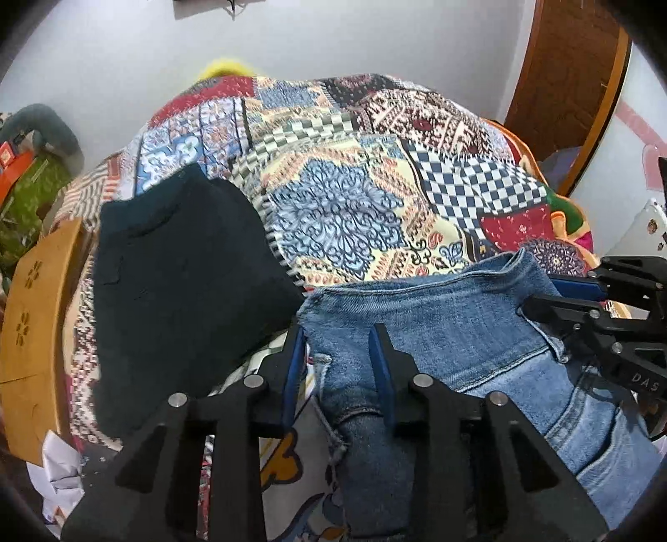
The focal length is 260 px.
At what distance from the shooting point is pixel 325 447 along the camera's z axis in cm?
10.3

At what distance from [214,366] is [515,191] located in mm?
420

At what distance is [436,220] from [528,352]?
144mm

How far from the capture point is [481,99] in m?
1.458

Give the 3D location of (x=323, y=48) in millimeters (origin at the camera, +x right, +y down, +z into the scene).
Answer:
(-53, -1100, 926)

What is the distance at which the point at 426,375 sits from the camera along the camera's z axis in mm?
79

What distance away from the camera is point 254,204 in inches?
9.52

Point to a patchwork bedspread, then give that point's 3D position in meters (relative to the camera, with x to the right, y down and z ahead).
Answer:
(354, 200), at (0.018, -0.059, 0.214)

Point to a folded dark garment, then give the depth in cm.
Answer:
(184, 283), 17.8 cm

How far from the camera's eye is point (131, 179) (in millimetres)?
315

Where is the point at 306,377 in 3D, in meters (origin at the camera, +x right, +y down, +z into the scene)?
(-0.014, 0.054, 0.120)

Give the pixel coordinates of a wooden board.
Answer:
(38,325)

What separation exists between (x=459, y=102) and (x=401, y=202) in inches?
75.83

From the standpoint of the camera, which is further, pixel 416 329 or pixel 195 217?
pixel 195 217

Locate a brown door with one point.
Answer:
(575, 79)

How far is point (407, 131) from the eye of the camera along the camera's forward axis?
33.8 cm

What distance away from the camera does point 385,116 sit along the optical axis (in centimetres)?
35.0

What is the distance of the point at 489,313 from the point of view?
0.412 feet

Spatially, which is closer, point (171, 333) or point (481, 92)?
point (171, 333)

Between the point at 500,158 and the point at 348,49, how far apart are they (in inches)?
45.76

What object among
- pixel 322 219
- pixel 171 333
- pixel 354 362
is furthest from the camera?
pixel 322 219
